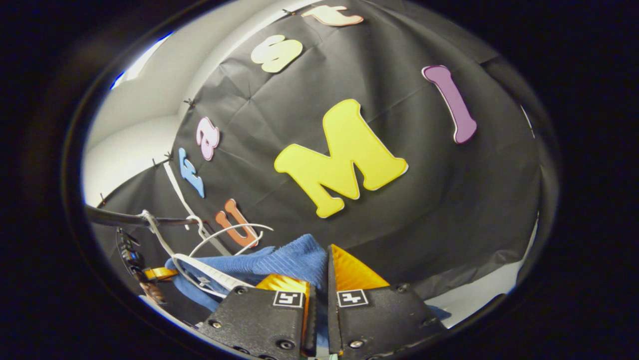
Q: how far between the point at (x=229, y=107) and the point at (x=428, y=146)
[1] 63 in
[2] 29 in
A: 2
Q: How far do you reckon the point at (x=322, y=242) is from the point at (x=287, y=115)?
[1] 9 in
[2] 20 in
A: 2
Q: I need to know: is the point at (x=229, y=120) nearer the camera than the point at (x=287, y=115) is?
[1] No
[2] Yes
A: 1
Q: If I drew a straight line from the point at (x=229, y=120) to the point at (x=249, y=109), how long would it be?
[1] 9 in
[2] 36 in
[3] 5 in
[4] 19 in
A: 3
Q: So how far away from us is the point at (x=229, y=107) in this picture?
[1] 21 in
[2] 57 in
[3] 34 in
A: 1
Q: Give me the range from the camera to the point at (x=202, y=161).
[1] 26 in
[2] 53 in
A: 1
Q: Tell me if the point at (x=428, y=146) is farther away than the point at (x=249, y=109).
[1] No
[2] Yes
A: 1
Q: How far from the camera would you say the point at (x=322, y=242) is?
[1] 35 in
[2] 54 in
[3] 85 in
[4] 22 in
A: 4
